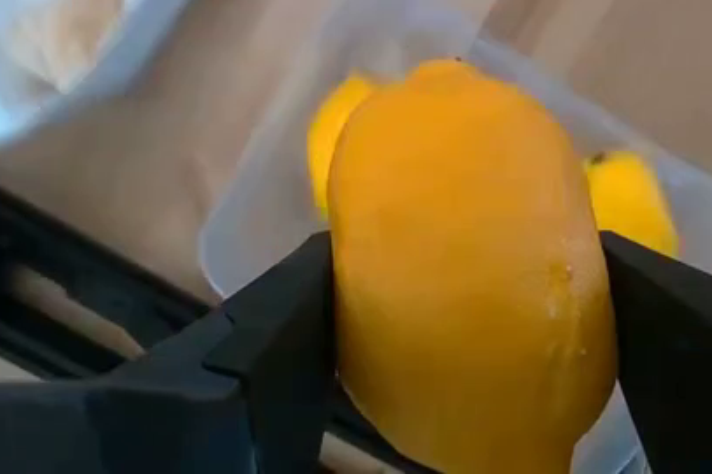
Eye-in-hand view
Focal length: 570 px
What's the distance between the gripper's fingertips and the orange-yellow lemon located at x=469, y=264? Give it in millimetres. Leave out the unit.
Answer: 24
